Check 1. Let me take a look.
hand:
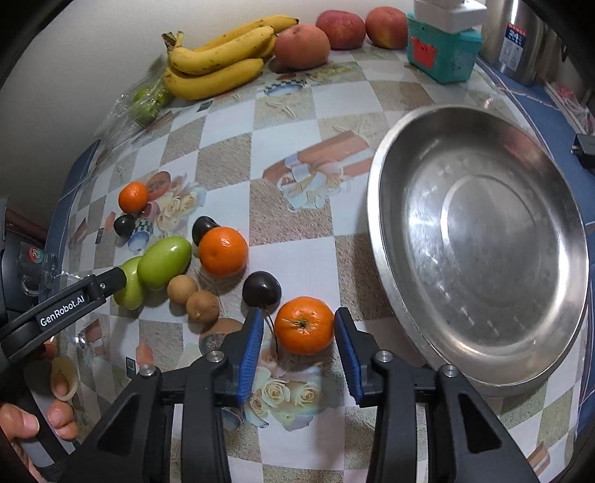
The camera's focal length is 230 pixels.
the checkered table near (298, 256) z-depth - 16.7 centimeters.
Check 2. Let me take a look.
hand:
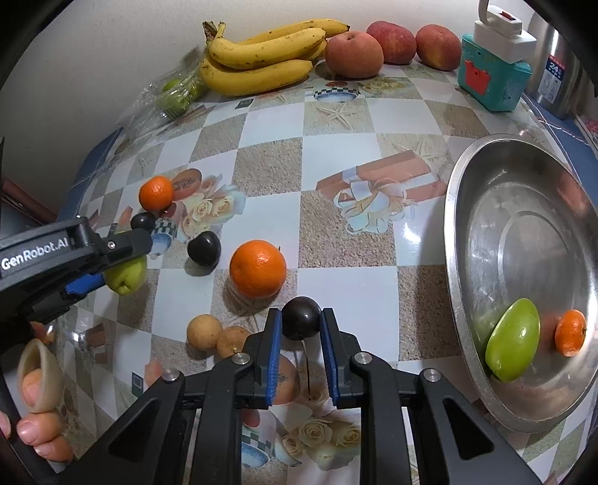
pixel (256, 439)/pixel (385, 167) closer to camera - Pixel (256, 439).
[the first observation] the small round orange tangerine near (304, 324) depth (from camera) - 12.6 centimeters.
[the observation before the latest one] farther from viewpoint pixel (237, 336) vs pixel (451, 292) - Pixel (451, 292).
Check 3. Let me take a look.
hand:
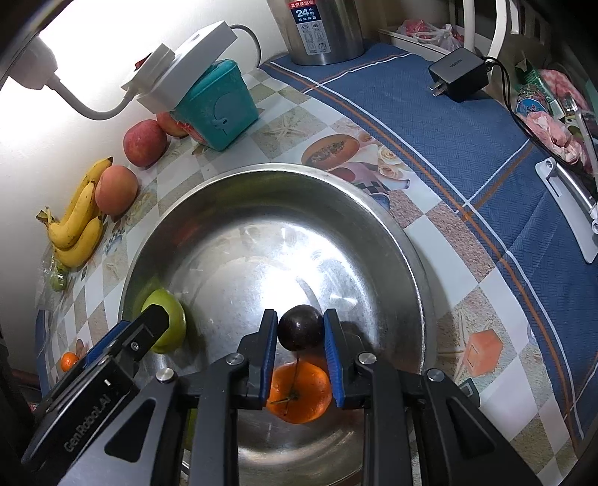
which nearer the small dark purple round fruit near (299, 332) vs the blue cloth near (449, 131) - The small dark purple round fruit.
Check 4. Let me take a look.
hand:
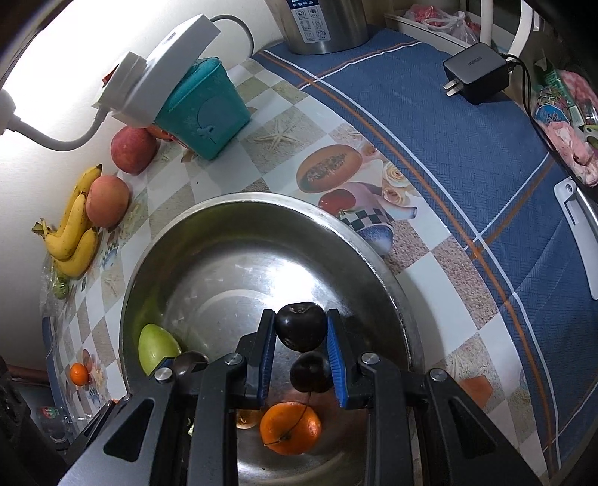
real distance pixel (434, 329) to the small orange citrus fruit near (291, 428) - 10.1 centimeters.
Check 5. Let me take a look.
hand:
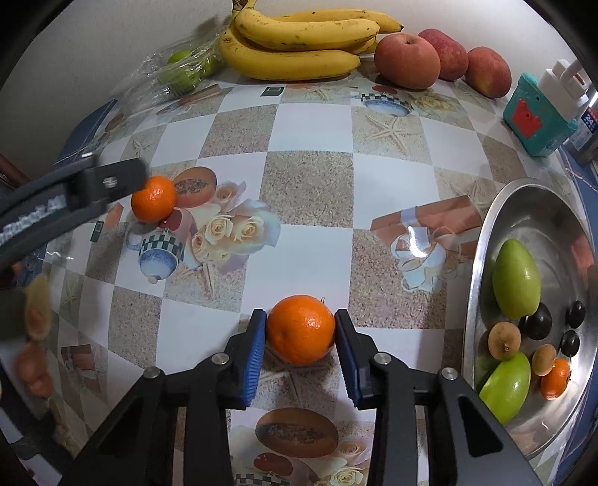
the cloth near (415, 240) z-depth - 13.7 centimeters.
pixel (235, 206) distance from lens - 16.1 centimeters.
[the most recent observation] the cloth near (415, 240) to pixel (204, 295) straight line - 14.7 centimeters.
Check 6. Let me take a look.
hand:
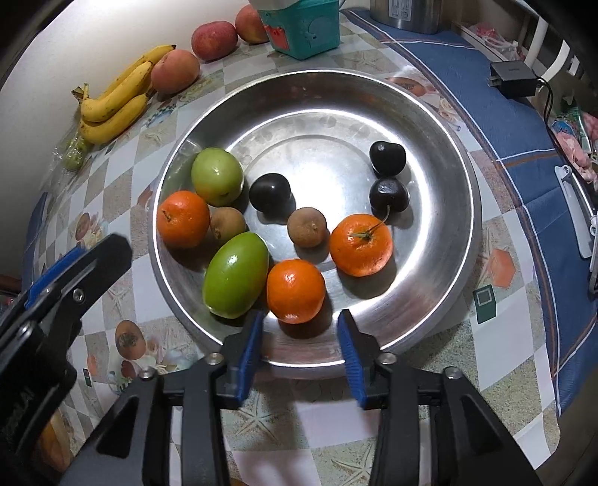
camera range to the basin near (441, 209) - 13.4 centimeters.
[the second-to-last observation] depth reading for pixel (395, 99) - 17.3 centimeters.
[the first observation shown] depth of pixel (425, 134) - 14.6 centimeters.
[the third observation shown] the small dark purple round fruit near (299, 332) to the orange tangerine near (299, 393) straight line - 3.3 centimeters.
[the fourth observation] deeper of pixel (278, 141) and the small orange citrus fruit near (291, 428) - Pixel (278, 141).
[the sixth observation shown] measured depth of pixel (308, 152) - 17.0 centimeters.
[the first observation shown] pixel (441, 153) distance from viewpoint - 15.6 centimeters.
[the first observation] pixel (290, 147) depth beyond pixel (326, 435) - 6.5 centimeters.
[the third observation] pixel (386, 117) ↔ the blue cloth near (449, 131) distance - 6.3 centimeters.
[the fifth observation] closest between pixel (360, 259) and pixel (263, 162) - Pixel (360, 259).
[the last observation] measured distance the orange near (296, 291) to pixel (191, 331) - 7.0 centimeters.
